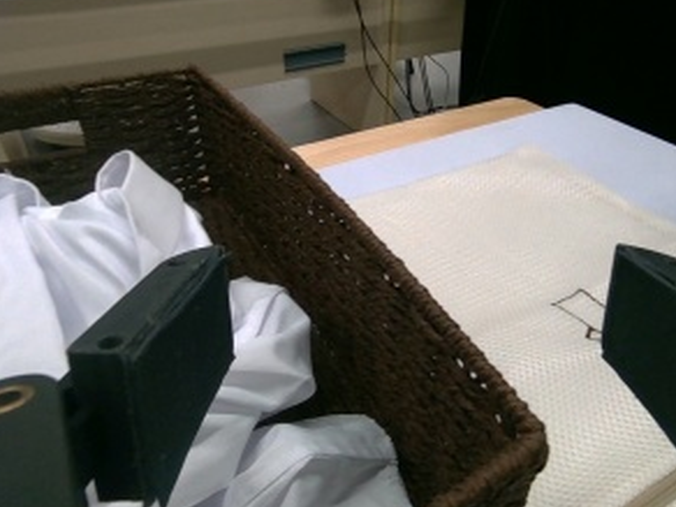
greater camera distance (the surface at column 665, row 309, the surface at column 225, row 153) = The surface at column 225, row 153.
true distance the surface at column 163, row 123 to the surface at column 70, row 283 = 22cm.
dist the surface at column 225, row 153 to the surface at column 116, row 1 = 106cm.
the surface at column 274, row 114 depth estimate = 207cm.
